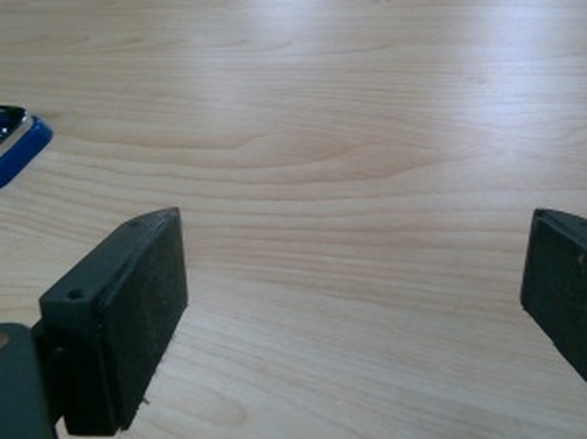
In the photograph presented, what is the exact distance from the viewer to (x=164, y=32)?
33.8 cm

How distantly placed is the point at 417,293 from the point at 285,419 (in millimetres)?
62

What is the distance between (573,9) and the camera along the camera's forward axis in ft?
0.89

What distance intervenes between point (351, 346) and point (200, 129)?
0.494 feet

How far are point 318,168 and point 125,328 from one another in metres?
0.15

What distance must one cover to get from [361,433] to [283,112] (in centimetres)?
16.8

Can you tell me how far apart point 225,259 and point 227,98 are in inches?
4.68

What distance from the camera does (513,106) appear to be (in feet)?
0.72

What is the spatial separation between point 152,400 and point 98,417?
8.9 cm

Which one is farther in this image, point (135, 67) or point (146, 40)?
point (146, 40)

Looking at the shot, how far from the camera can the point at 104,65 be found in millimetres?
318

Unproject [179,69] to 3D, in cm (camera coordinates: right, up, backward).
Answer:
(-7.4, 9.8, -29.6)

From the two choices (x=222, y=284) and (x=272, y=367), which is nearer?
(x=272, y=367)

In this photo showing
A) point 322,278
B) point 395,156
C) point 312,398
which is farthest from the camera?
point 395,156

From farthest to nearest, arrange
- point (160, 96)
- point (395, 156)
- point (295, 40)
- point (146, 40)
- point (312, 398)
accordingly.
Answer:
point (146, 40)
point (295, 40)
point (160, 96)
point (395, 156)
point (312, 398)

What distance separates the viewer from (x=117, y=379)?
6.9 centimetres

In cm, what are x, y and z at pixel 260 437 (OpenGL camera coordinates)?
(-1.0, -6.6, -13.8)

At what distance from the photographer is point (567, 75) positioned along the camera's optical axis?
228mm

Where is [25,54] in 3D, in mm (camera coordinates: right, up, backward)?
(-203, 126, -350)

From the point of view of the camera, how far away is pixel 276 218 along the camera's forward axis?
19.6 cm

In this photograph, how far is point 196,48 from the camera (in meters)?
0.31

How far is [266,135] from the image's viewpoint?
235mm
